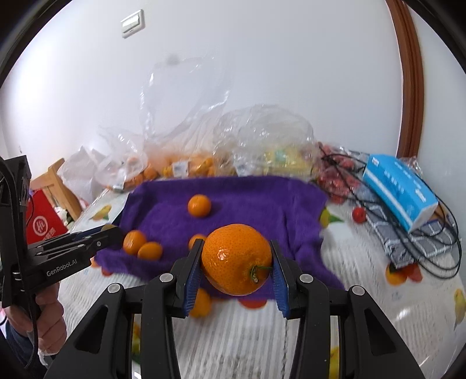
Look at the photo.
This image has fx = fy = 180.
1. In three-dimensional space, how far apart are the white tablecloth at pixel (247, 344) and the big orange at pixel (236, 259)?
12.7 centimeters
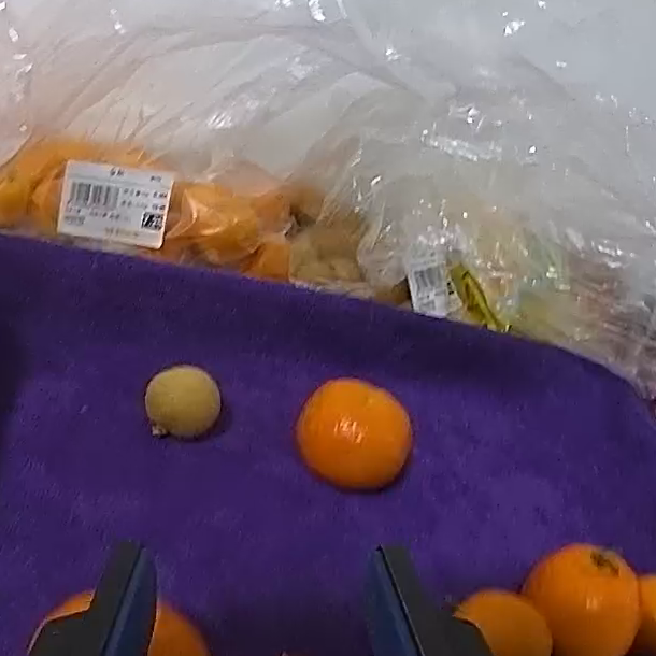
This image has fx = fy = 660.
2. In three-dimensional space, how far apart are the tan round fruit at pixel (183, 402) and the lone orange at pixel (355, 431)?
5.9 centimeters
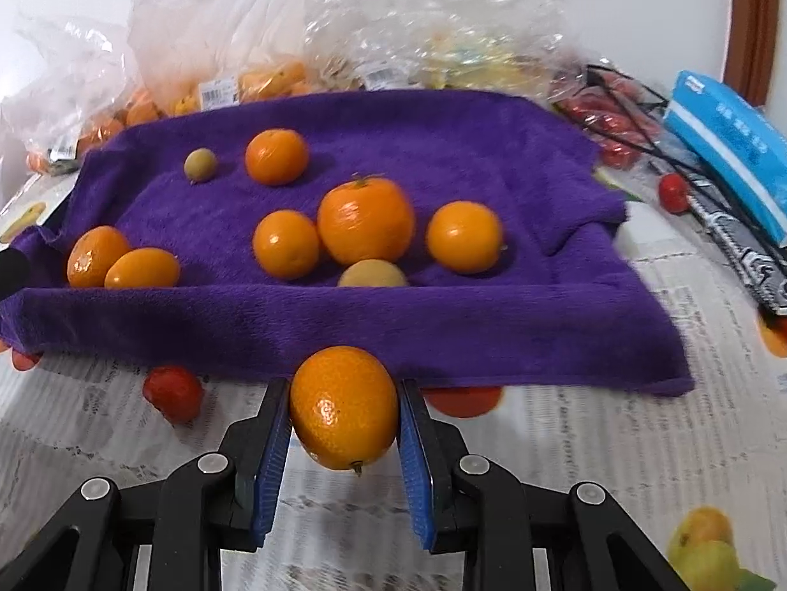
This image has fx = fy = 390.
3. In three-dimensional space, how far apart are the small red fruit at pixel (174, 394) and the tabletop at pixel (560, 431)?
14.6 centimeters
